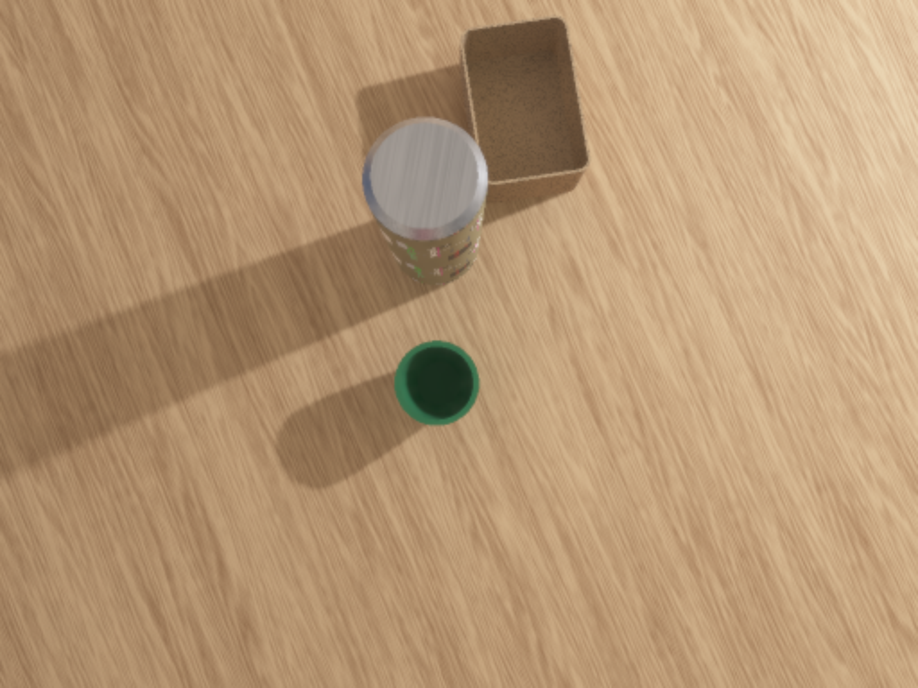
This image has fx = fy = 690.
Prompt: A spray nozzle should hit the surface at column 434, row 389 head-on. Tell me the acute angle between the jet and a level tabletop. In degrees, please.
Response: 90 degrees

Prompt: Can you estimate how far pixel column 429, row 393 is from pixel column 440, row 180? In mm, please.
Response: 158 mm

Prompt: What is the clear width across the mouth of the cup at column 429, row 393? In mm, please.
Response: 40 mm

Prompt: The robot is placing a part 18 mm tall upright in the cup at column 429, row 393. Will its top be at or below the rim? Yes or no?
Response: yes

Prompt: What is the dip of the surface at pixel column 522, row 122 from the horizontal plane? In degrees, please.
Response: 0 degrees

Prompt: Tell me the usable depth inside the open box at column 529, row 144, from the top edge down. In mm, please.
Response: 38 mm

